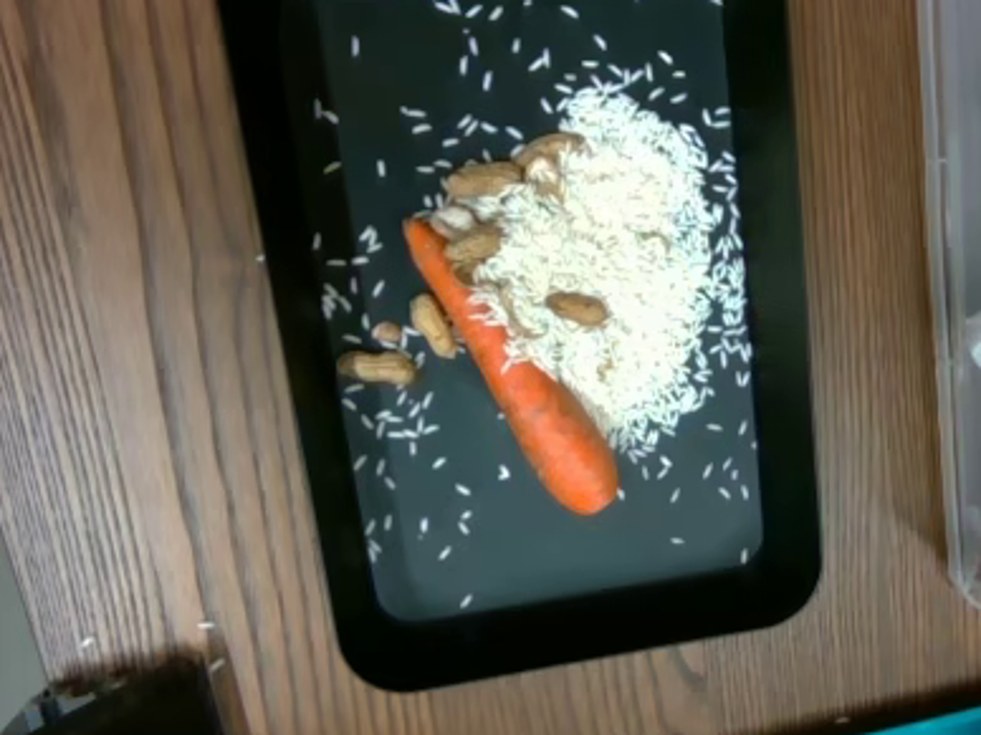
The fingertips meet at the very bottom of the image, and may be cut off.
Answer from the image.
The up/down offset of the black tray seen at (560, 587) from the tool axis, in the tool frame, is 14.2 cm down.
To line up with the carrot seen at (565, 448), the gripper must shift left.
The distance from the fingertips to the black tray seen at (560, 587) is 25.3 cm.
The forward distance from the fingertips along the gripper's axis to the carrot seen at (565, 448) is 20.4 cm.
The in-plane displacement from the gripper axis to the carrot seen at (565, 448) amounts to 1.5 cm left and 7.4 cm down.
